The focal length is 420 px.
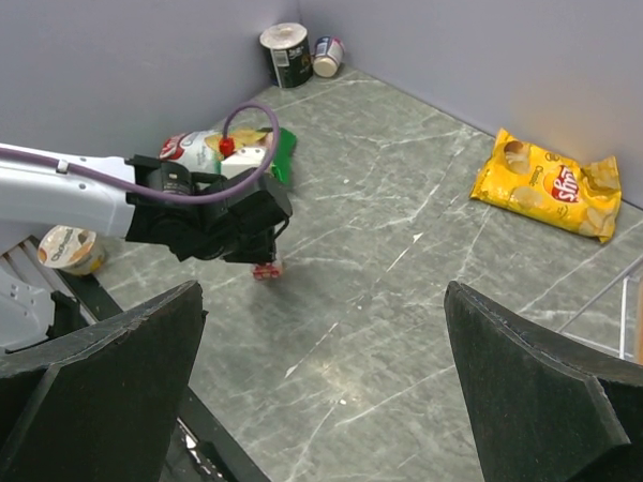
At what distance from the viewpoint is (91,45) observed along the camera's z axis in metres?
0.689

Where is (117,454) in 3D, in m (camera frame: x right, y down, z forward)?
(-0.045, 0.048, 0.095)

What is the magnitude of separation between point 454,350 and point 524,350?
54mm

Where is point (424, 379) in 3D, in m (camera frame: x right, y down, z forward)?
(0.145, 0.194, 0.584)

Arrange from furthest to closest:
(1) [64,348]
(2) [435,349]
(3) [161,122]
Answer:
(3) [161,122] > (2) [435,349] > (1) [64,348]

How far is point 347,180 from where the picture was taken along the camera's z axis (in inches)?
31.36

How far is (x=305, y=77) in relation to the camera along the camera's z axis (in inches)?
37.64

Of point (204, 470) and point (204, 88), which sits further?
point (204, 88)

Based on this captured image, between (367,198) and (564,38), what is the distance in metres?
0.396

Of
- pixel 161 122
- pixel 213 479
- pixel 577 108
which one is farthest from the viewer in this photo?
pixel 161 122

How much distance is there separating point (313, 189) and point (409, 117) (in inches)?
10.61

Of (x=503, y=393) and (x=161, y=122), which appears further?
(x=161, y=122)

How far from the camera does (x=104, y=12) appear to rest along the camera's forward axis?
676 mm

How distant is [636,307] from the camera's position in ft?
1.190

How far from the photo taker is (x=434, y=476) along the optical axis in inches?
20.42

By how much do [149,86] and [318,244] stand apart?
44.3 cm

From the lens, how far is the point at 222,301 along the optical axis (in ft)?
2.250

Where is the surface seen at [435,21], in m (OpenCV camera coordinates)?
(0.208, -0.400, 0.754)

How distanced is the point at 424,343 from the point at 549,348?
553 mm

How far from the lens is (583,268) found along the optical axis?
64.9cm

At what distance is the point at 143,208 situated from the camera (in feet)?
1.287

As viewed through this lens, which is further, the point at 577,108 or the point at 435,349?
the point at 577,108

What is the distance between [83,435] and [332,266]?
2.037ft
